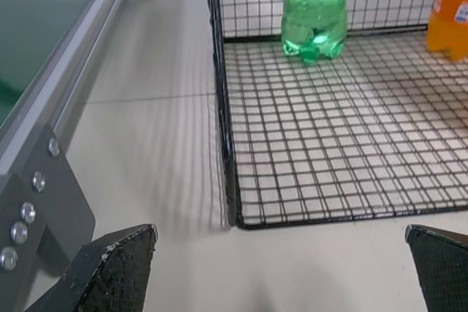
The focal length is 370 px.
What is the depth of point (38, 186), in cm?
15.0
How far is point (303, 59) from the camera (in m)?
0.347
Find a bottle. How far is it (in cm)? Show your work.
Position in the image: (316, 18)
Opposite edges: (282, 23), (346, 24)
Apparent size = √((346 - 282)² + (24 - 23)²) = 64 px
Actual size ≈ 5.7 cm
Depth = focal length · actual size / apparent size = 370 · 5.7 / 64 = 33.0 cm
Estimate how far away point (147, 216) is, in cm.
21.3
